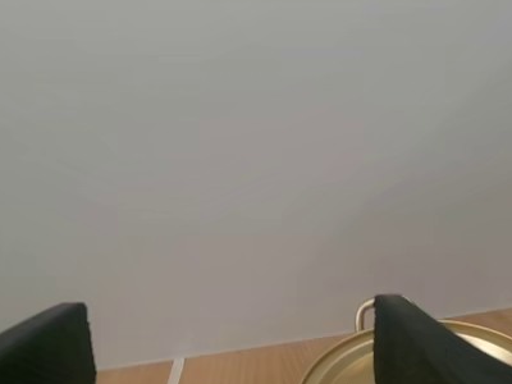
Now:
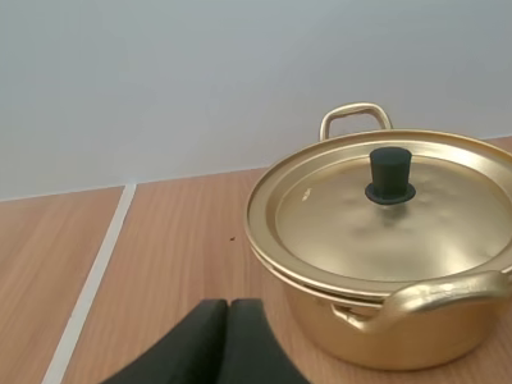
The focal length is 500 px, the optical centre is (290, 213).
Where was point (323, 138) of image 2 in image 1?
[359, 329]
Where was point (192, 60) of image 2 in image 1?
[238, 251]
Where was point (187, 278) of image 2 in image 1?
out of view
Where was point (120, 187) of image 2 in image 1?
[169, 362]
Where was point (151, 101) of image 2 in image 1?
[200, 286]
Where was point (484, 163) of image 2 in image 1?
[509, 356]
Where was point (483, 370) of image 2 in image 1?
out of view
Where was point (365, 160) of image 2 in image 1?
hidden
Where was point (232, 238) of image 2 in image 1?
out of view
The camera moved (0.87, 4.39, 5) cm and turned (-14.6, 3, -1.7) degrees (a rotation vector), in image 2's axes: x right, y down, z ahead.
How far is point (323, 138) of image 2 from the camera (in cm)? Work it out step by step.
Same point in image 1: (359, 329)
Lens distortion: small
Without the rotation = (359, 329) rotated by (14.6, -3, 1.7) degrees = (329, 201)
Shift in y = 201 − 138 = 63 px
Pixels from centre = 201 − 213 = -12 px
Depth = (focal length × move down − pixels from centre × move ahead) / shift = (500 × 4.39 − (-12) × 5) / 63 = (2195 − (-60)) / 63 = 2255 / 63 = 35.8 cm
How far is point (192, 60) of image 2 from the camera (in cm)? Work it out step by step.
Same point in image 1: (238, 251)
Lens distortion: small
Without the rotation = (238, 251) rotated by (14.6, -3, 1.7) degrees = (211, 120)
Shift in y = 120 − 60 = 60 px
Pixels from centre = 120 − 213 = -93 px
Depth = (focal length × move down − pixels from centre × move ahead) / shift = (500 × 4.39 − (-93) × 5) / 60 = (2195 − (-465)) / 60 = 2660 / 60 = 44.3 cm
